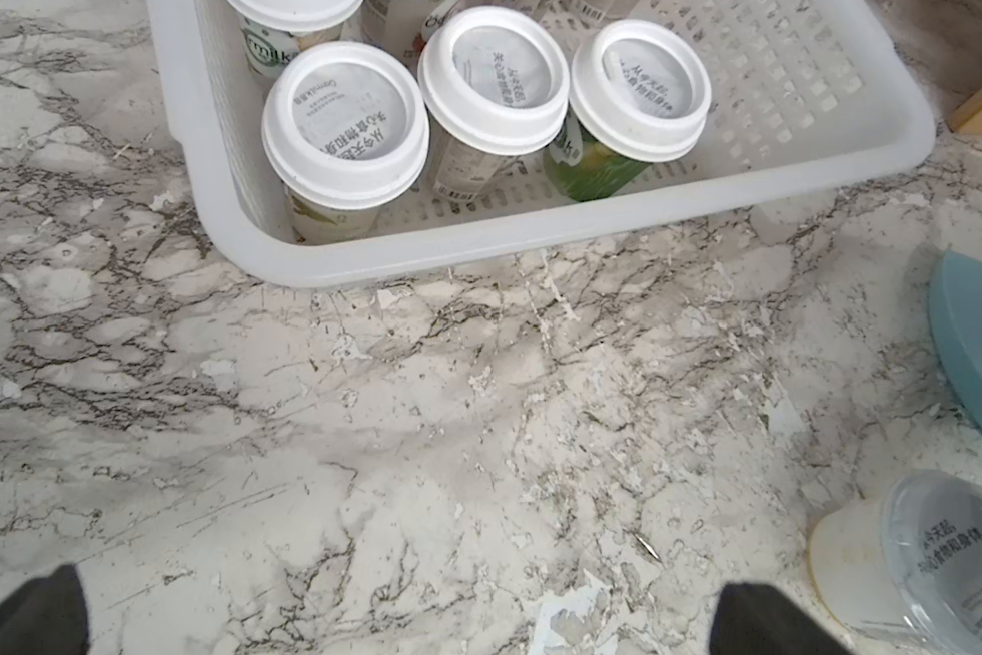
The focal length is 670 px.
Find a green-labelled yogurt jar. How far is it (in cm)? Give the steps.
Location: (642, 91)
Edge pixels: (570, 99), (700, 136)
Size in pixels = √((700 − 570)² + (136 − 99)²) = 135 px
True size ≈ 5.9 cm
Distance = focal length × true size / size in pixels = 670 × 5.9 / 135 = 29.3 cm
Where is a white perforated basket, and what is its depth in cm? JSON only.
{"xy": [822, 116], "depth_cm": 34.1}
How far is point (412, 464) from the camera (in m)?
0.30
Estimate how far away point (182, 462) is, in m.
0.29
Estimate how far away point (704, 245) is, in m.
0.40
